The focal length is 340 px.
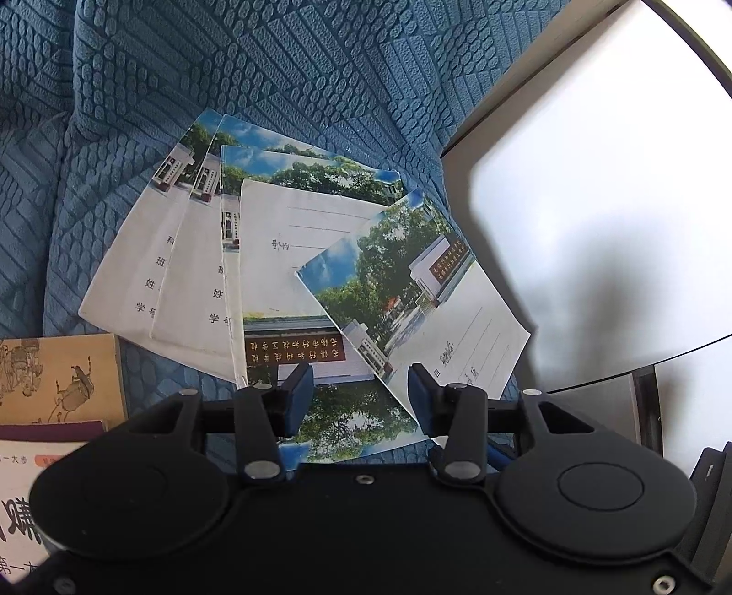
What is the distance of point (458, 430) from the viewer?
76 mm

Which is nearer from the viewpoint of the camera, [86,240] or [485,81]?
[86,240]

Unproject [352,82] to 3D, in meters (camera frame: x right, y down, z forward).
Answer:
(-0.010, -0.168, 0.240)

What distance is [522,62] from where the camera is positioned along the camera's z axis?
313 mm

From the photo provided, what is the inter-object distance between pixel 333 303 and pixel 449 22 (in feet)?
0.76

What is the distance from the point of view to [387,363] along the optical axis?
0.23 m

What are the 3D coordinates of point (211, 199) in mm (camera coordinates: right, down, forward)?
(-104, -64, 215)

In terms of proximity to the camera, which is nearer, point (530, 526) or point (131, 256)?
point (530, 526)

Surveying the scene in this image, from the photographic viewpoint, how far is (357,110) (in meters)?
0.27

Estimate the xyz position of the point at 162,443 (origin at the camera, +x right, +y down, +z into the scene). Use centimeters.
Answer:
(-4.5, 3.3, 6.2)

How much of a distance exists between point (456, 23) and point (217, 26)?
6.98 inches

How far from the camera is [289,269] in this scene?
22.2 centimetres

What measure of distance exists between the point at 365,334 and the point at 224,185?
14.3 centimetres

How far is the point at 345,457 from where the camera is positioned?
0.19m

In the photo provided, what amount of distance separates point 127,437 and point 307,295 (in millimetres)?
165

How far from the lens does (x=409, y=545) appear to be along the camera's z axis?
4.3 centimetres

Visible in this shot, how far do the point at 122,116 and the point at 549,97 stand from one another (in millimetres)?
428

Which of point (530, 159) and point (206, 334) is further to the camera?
point (530, 159)

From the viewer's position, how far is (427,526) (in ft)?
0.15

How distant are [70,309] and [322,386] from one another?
16.4 centimetres

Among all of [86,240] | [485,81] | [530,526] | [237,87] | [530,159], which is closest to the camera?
[530,526]

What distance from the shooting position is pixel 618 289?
0.920ft

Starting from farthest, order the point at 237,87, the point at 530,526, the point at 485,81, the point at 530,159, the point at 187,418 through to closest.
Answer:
the point at 530,159
the point at 485,81
the point at 237,87
the point at 187,418
the point at 530,526
